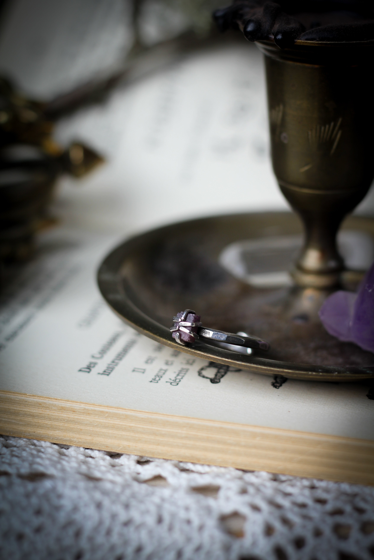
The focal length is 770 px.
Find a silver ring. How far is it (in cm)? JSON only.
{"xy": [197, 330], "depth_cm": 18.5}
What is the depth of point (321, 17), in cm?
19.7
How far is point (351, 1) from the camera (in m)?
0.20
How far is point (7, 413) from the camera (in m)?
0.18
